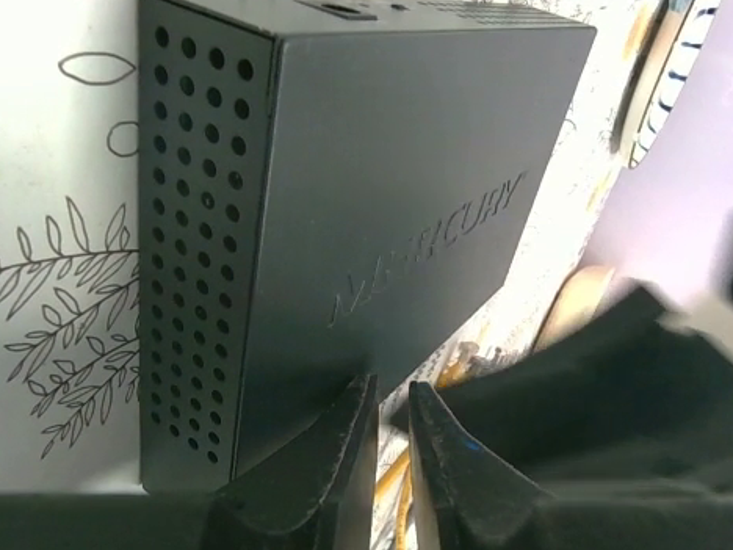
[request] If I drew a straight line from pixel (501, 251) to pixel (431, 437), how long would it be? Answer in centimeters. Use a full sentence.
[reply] Measured point to point, pixel (501, 251) and pixel (431, 437) are 12.9cm apart.
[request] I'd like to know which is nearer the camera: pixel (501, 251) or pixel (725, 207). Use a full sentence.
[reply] Comparing pixel (501, 251) and pixel (725, 207), the smaller distance from the camera belongs to pixel (501, 251).
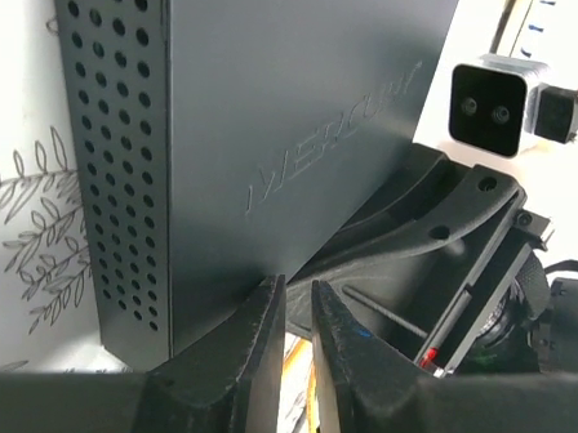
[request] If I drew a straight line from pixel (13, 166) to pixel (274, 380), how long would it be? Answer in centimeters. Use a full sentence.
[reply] Measured point to point, pixel (13, 166) and pixel (274, 380) are 7.1cm apart.
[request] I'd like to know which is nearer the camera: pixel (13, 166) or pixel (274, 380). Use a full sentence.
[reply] Comparing pixel (13, 166) and pixel (274, 380), the smaller distance from the camera belongs to pixel (13, 166).
